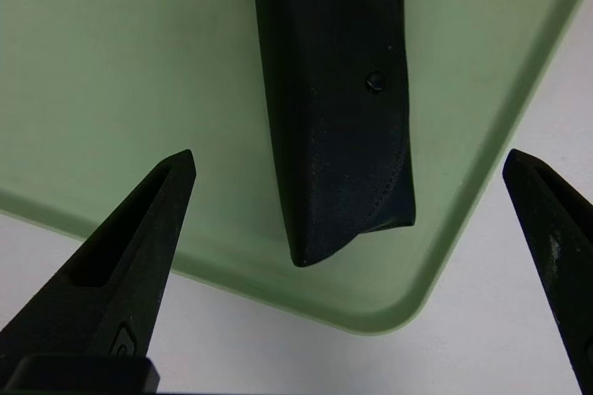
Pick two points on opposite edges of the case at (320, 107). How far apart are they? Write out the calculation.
True size ≈ 6.8 cm
Opposite edges: (267, 110), (408, 103)
Size in the image = √((408 − 267)² + (110 − 103)²) = 141 px
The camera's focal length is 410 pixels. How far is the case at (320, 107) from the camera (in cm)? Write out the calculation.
Depth = focal length × true size / size in the image = 410 × 6.8 / 141 = 19.8 cm
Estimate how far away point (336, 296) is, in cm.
25.2
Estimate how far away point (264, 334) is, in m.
0.261
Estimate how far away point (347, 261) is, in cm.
24.5
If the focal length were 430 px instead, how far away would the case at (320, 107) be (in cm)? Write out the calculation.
Depth = focal length × true size / size in the image = 430 × 6.8 / 141 = 20.7 cm
